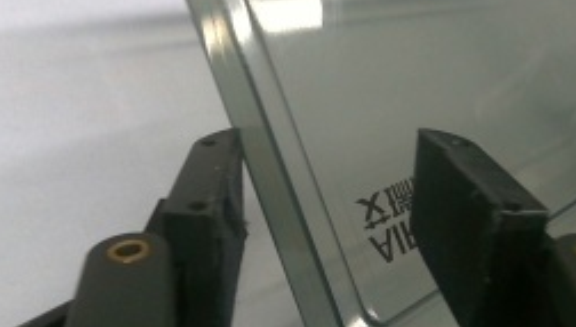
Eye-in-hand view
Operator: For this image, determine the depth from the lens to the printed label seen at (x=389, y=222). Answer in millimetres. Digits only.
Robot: 144
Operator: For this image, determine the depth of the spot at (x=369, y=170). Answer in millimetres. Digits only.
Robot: 154
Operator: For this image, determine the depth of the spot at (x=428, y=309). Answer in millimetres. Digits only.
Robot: 130
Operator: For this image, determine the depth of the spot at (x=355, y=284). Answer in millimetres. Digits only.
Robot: 124
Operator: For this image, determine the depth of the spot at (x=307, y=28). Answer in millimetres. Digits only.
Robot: 178
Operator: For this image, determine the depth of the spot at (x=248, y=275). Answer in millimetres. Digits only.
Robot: 118
